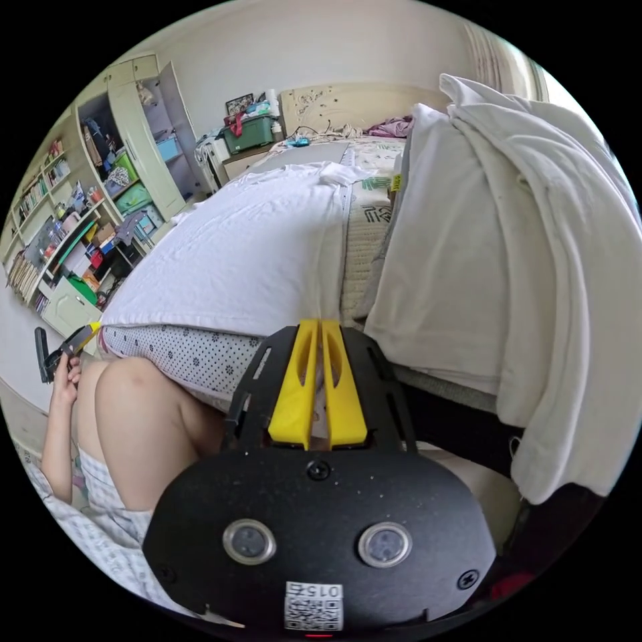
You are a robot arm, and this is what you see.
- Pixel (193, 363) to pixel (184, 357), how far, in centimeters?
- 2.5 centimeters
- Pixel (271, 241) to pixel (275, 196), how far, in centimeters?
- 26.9 centimeters
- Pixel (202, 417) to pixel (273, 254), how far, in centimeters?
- 35.2 centimeters
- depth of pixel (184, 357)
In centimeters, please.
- 25.7 centimeters
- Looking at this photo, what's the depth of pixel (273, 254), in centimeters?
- 33.1 centimeters
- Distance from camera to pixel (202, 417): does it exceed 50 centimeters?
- no
